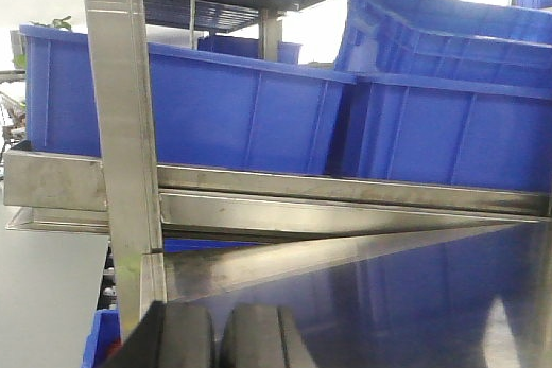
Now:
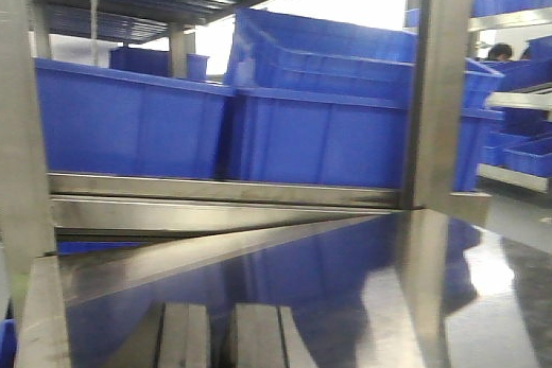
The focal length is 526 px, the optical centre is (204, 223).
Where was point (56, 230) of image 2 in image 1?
[164, 226]
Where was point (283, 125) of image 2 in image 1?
[413, 117]
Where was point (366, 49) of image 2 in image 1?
[500, 32]
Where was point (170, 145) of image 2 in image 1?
[281, 137]
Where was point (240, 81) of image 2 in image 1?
[357, 67]
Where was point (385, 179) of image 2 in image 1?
[530, 181]
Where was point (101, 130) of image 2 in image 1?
[209, 120]
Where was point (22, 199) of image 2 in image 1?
[131, 193]
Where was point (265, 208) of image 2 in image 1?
[388, 210]
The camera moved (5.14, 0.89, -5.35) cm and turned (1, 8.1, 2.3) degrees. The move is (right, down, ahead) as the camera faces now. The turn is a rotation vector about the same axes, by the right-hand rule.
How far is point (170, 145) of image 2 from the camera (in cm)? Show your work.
In image 1: (281, 137)
Lens distortion: small
Without the rotation = (281, 137) rotated by (-1, -8.1, -2.3) degrees = (203, 146)
Shift in x = 203 - 170 = 33 px
Pixels from centre = 203 - 204 = -1 px
Depth = (focal length * move right - pixels from centre * move ahead) / shift = (526 * 5.14 - (-1) * (-5.35)) / 33 = (2703.64 - 5.35) / 33 = 2698.29 / 33 = 81.8 cm
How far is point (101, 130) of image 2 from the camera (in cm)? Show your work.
In image 1: (209, 120)
Lens distortion: small
Without the rotation = (209, 120) rotated by (-1, -8.1, -2.3) degrees = (130, 130)
Shift in x = 130 - 101 = 29 px
Pixels from centre = 130 - 204 = -74 px
Depth = (focal length * move right - pixels from centre * move ahead) / shift = (526 * 5.14 - (-74) * (-5.35)) / 29 = (2703.64 - 395.9) / 29 = 2307.74 / 29 = 79.6 cm
